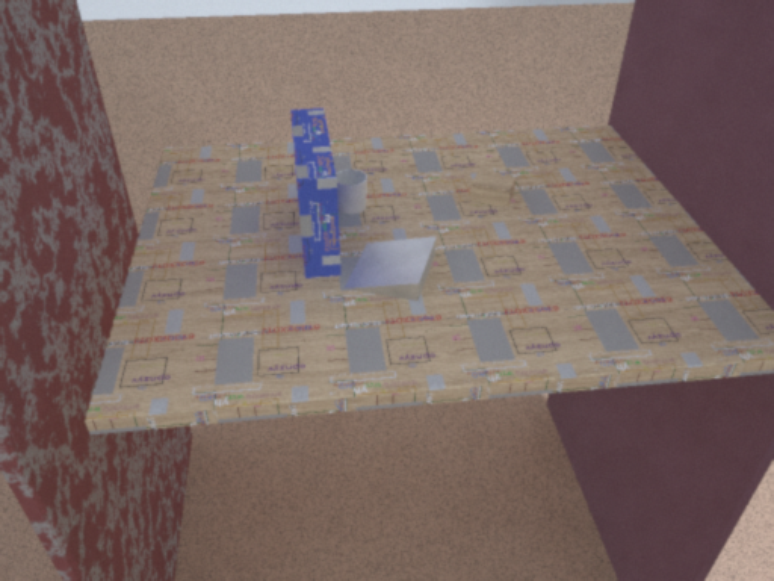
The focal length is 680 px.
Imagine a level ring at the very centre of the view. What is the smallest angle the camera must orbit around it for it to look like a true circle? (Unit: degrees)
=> 52
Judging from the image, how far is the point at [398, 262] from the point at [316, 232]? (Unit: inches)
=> 5
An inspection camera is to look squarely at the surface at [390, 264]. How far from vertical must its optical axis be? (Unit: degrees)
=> 16
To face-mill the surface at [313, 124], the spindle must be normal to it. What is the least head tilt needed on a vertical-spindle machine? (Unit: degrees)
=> 0
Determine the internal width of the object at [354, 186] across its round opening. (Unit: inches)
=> 2
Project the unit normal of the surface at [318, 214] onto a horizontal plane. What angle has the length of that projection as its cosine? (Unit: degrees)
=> 0
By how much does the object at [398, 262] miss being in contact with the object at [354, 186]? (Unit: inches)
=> 4
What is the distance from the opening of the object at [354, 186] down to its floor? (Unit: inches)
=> 2
